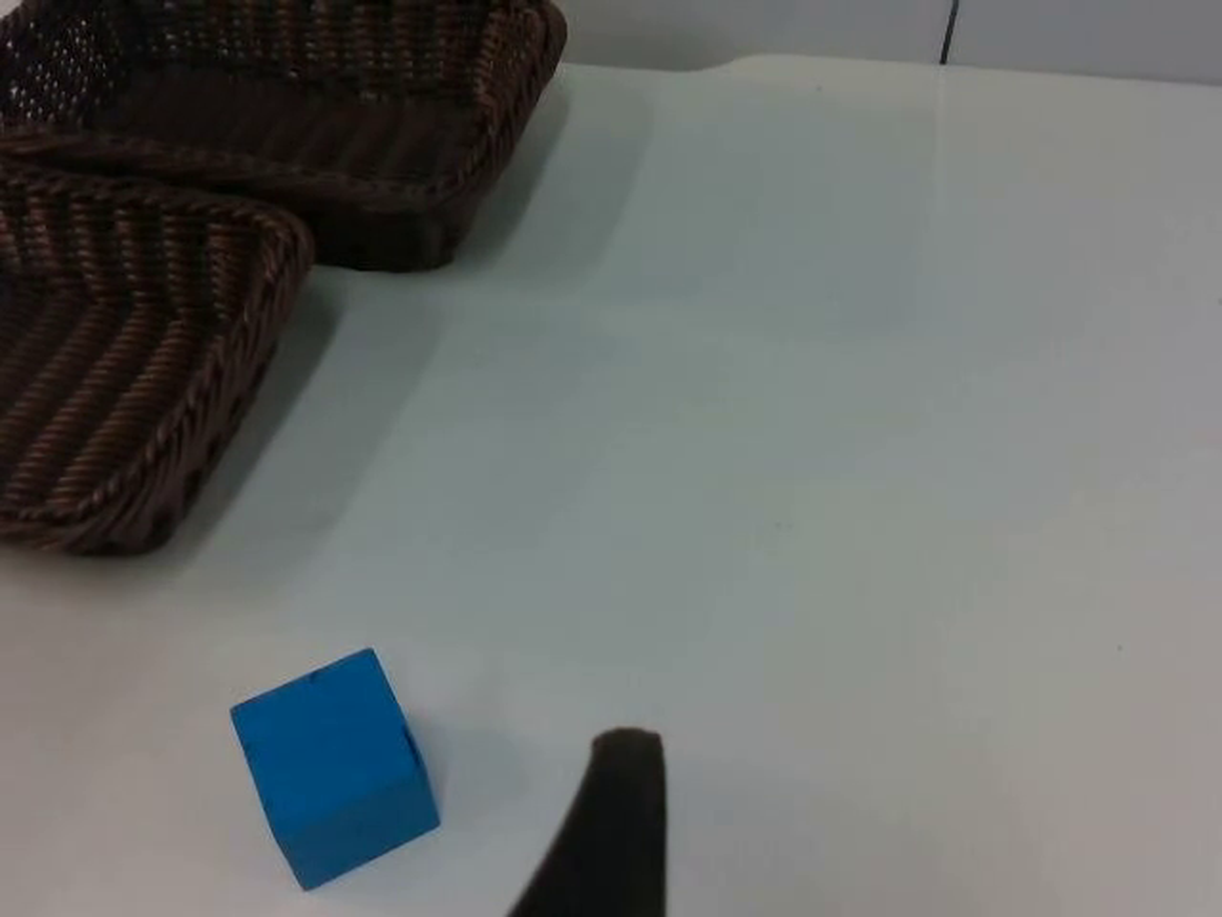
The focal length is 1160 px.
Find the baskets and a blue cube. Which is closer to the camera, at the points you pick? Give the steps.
Baskets: pixel (407, 163), depth: about 62.6 cm
Blue cube: pixel (335, 788), depth: about 36.5 cm
Comparison: 36.5 < 62.6
Answer: blue cube
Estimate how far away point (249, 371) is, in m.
0.477
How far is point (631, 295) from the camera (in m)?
0.583
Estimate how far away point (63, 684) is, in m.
0.444
